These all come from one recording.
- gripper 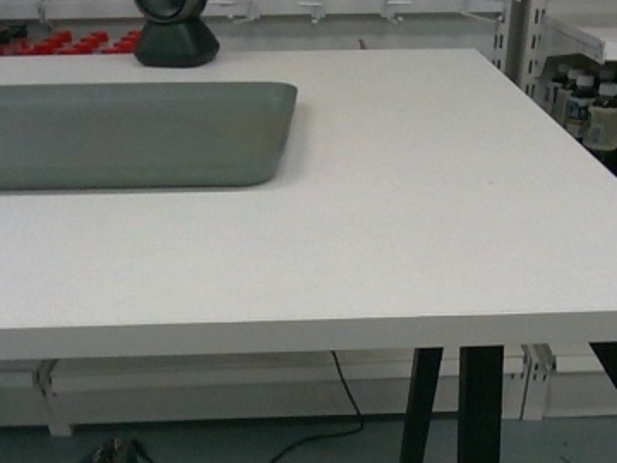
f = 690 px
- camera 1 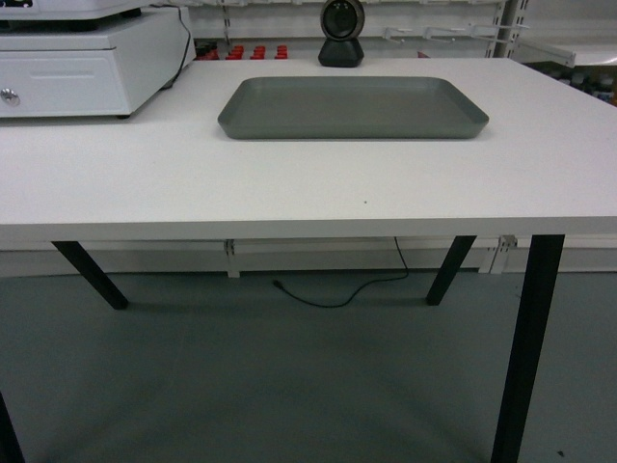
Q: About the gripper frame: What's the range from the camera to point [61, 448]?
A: approximately 132.5 cm
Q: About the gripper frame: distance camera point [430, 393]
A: approximately 104.2 cm
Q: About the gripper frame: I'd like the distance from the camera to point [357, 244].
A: approximately 42.5 cm
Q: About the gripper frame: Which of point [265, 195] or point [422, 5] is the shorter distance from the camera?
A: point [265, 195]
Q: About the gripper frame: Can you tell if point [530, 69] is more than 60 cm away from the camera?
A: yes
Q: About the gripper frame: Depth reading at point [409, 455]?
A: approximately 116.3 cm
